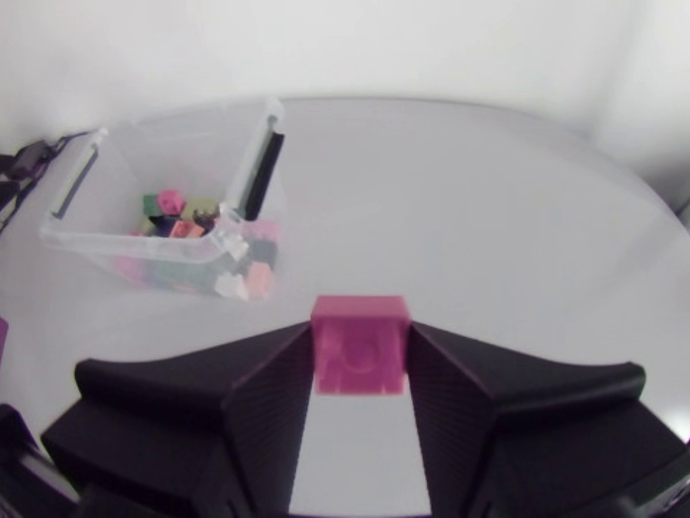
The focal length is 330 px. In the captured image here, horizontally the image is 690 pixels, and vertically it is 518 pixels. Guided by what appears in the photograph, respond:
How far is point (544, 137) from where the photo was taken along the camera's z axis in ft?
1.597

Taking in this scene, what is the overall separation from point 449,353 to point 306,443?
11.81 inches

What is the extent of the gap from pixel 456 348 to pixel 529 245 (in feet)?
1.271

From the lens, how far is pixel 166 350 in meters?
0.366

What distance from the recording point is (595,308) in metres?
0.332

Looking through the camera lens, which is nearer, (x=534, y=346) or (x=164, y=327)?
(x=534, y=346)

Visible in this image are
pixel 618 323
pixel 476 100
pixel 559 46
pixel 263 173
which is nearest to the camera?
pixel 263 173

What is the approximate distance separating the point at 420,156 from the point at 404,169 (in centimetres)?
3.9

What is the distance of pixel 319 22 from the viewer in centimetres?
44.5

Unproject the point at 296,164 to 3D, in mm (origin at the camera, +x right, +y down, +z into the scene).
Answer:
(-76, -146, 494)

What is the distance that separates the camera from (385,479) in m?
0.278

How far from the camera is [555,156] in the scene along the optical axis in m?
0.463

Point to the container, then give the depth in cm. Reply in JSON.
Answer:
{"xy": [256, 164], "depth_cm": 26.7}

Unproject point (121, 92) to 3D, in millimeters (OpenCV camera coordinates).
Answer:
(-549, -387, 576)

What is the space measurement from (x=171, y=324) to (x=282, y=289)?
161 millimetres

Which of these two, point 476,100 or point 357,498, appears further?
point 476,100

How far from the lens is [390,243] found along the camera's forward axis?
1.344 ft

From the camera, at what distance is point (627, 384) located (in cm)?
3.7
